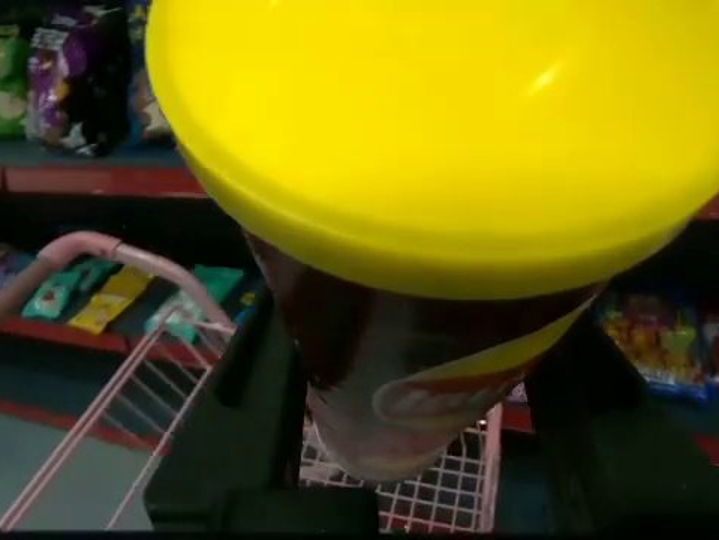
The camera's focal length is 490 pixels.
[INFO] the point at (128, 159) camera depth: 75 centimetres
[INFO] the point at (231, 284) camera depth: 110 centimetres
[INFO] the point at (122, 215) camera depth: 125 centimetres
